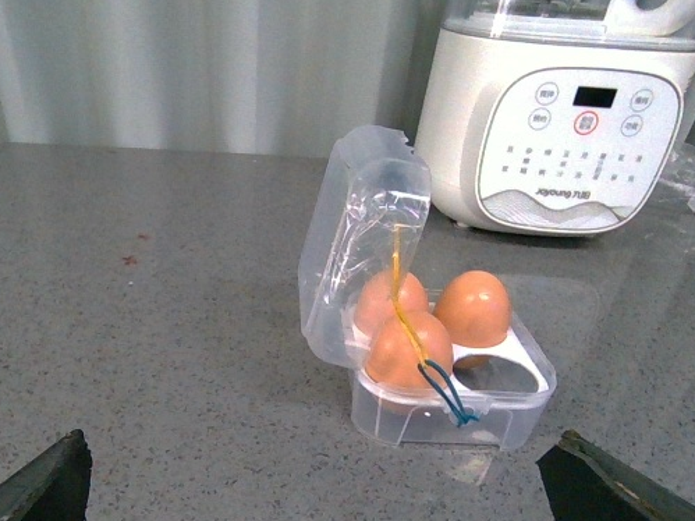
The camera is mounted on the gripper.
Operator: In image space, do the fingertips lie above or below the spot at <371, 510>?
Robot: above
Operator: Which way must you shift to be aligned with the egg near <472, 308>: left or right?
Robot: right
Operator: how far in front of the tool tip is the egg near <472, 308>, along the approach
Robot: approx. 180 mm
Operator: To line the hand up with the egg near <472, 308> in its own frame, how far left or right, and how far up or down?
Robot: right by 99 mm and down by 64 mm
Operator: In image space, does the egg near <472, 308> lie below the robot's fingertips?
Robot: no
